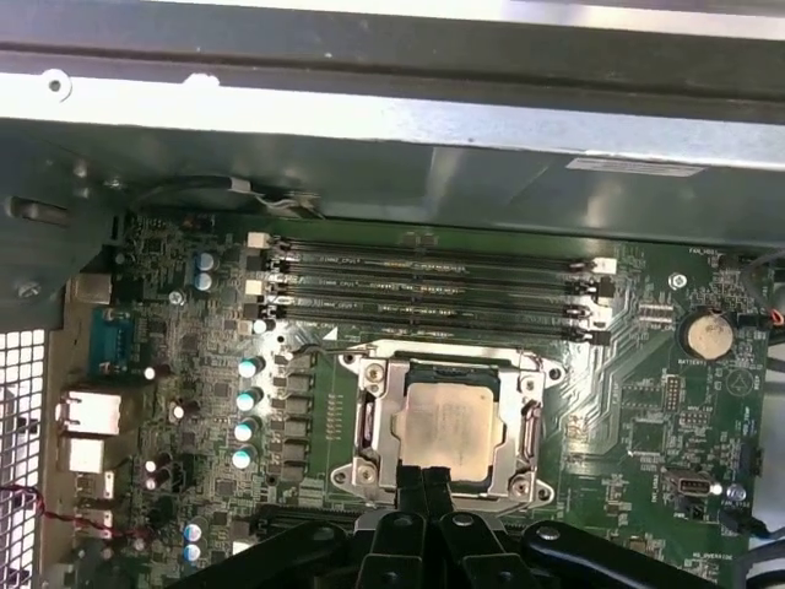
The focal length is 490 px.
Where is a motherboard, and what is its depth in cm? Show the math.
Pixel: (282, 361)
Edge pixels: (81, 395), (758, 430)
Span in the image = √((758 − 81)² + (430 − 395)²) = 678 px
Real span ≈ 29.7 cm
Distance = focal length × real span ÷ span in the image = 490 × 29.7 ÷ 678 = 21.5 cm
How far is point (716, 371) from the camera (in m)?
0.220
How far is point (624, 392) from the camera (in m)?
0.221
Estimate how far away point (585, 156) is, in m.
0.075
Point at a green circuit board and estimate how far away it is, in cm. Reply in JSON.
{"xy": [642, 408], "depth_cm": 22.1}
